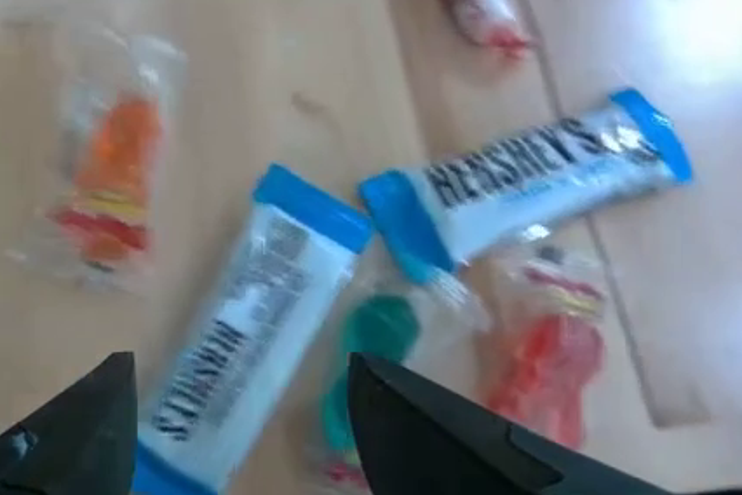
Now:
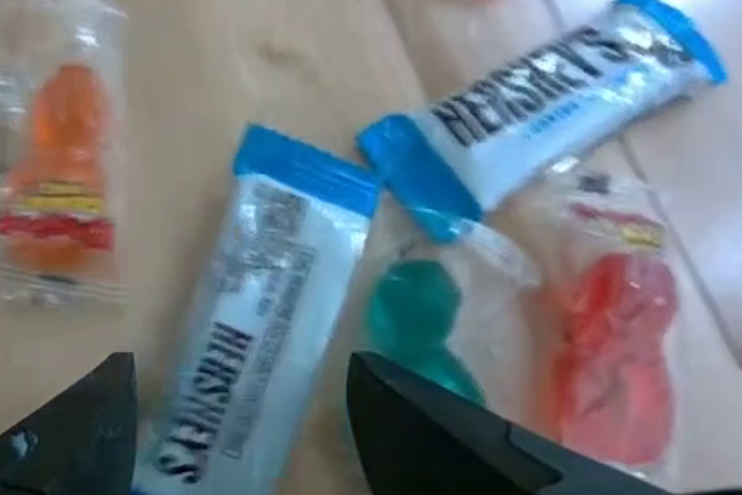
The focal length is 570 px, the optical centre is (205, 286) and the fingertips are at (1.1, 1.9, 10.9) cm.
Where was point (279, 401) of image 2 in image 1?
[259, 389]
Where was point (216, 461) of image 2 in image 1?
[202, 427]
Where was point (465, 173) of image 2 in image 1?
[444, 230]
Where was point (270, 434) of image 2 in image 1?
[248, 414]
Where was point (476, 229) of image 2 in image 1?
[444, 277]
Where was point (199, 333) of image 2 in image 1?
[202, 326]
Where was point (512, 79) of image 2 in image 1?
[499, 155]
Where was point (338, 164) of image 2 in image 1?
[341, 207]
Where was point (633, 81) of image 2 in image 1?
[602, 171]
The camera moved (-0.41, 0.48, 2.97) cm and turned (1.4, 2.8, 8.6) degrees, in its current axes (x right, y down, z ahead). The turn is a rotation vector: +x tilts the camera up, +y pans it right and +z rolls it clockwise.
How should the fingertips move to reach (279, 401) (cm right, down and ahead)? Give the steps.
In image 1: (259, 389)
Lens distortion: small
With the camera's turn undone = (259, 389) rotated by (-1.4, -2.8, -8.6) degrees = (247, 396)
Disparity in x = 247 - 279 = -32 px
Pixels from centre = 247 - 205 = 42 px
Depth = (focal length × move right - pixels from centre × move ahead) / disparity = (570 × (-0.41) - 42 × 2.97) / (-32) = (-233.7 - 124.74) / (-32) = -358.44 / (-32) = 11.2 cm
Right of the camera = (x - centre x) × depth / focal length = (279 - 205) × 11.2 / 570 = 1.5 cm
Down from the camera = (y - centre y) × depth / focal length = (401 - 286) × 11.2 / 570 = 2.3 cm
Offset = (right, down, depth) - fingertips = (1.5, 2.3, 11.2) - (1.1, 1.9, 10.9) = (0.4, 0.4, 0.3) cm
Is that point where the fingertips would close? yes
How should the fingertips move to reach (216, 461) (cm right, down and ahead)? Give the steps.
In image 1: (202, 427)
Lens distortion: small
With the camera's turn undone = (202, 427) rotated by (-1.4, -2.8, -8.6) degrees = (196, 443)
Disparity in x = 196 - 216 = -20 px
Pixels from centre = 196 - 205 = -9 px
Depth = (focal length × move right - pixels from centre × move ahead) / disparity = (570 × (-0.41) - (-9) × 2.97) / (-20) = (-233.7 - (-26.73)) / (-20) = -206.97 / (-20) = 10.3 cm
Right of the camera = (x - centre x) × depth / focal length = (216 - 205) × 10.3 / 570 = 0.2 cm
Down from the camera = (y - centre y) × depth / focal length = (461 - 286) × 10.3 / 570 = 3.2 cm
Offset = (right, down, depth) - fingertips = (0.2, 3.2, 10.3) - (1.1, 1.9, 10.9) = (-0.9, 1.3, -0.6) cm
Is that point where the fingertips would close? maybe
